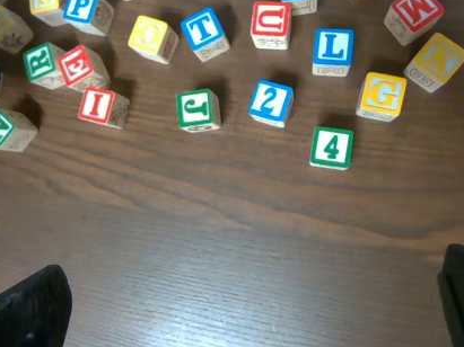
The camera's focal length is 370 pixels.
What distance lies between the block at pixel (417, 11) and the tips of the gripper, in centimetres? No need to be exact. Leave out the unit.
27
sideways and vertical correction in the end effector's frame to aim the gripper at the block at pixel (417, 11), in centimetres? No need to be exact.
right by 13; up by 5
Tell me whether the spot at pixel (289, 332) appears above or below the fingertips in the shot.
below
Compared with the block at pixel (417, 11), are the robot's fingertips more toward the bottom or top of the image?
bottom
